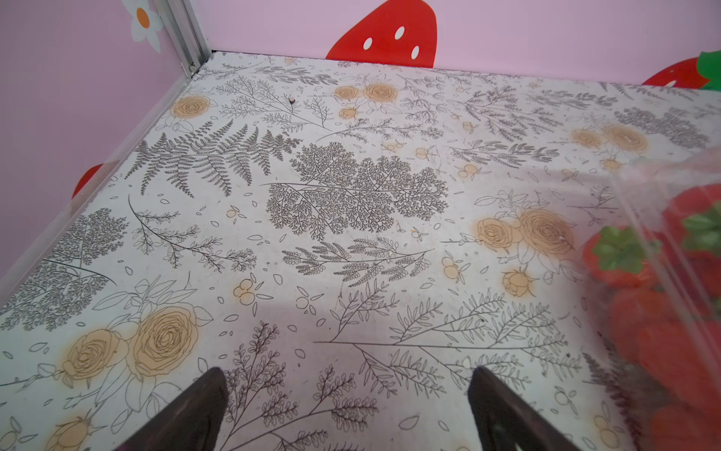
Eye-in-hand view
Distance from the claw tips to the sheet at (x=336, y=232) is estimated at 4.1 inches.
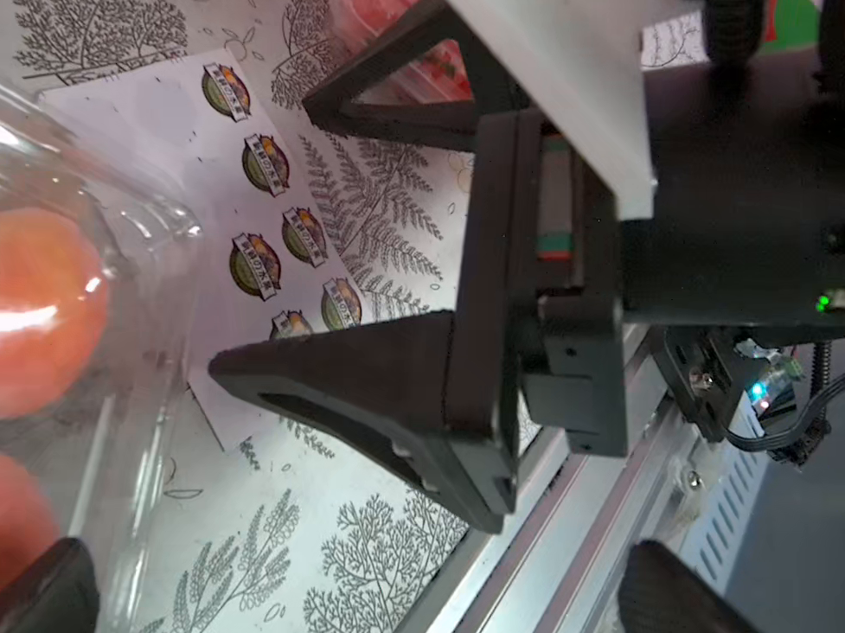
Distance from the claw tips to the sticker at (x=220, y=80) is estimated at 6.5 inches.
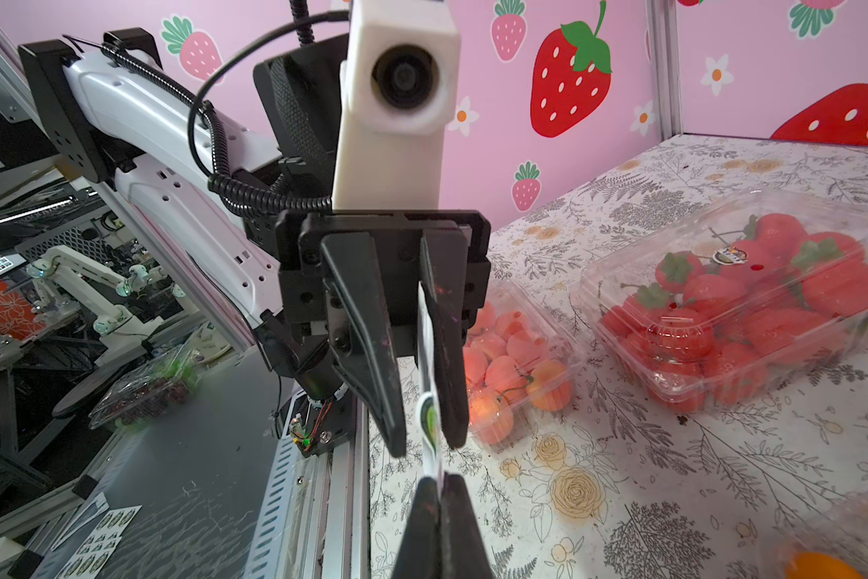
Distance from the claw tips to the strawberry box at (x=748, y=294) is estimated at 11.9 inches.
